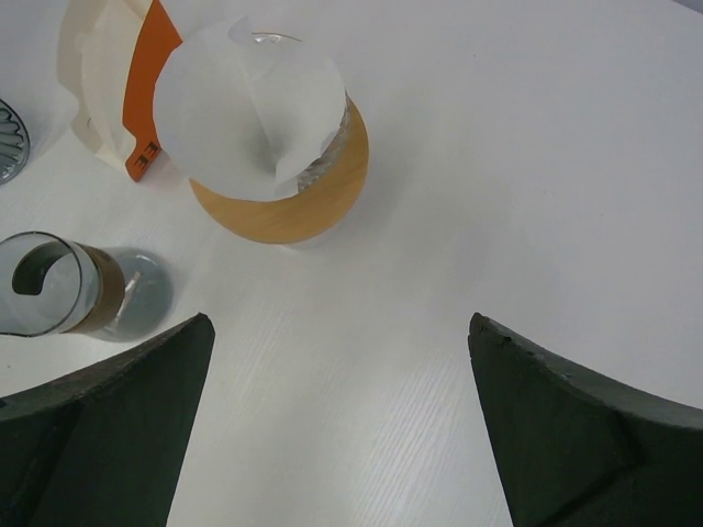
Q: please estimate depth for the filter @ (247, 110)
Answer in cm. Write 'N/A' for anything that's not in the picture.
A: 25.9 centimetres
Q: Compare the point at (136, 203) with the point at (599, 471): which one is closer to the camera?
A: the point at (599, 471)
